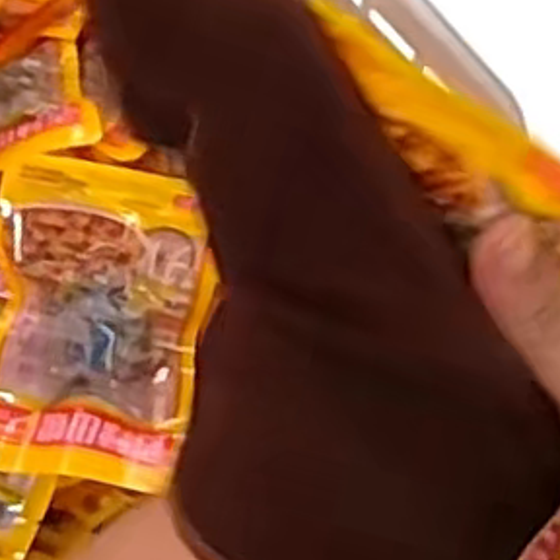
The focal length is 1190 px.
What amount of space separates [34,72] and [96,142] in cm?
4.7

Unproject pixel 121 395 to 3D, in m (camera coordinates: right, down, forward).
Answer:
(-0.058, 0.043, 0.448)

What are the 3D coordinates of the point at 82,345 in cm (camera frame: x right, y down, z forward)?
(-7.2, 2.4, 44.6)

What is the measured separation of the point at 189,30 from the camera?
0.270 m

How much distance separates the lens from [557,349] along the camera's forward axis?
0.795ft

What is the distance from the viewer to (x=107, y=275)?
0.446 metres

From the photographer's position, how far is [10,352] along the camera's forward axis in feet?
1.501

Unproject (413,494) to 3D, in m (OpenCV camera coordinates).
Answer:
(0.031, 0.049, 0.274)

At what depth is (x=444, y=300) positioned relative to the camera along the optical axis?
0.824 feet

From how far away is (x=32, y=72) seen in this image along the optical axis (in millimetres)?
504

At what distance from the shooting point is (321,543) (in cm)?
28.3

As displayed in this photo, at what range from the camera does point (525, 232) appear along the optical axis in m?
0.235

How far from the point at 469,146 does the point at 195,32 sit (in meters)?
0.069

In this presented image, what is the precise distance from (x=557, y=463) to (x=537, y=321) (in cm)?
4.2

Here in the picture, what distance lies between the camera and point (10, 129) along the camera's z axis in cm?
49.1

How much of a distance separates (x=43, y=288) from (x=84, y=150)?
0.220 feet
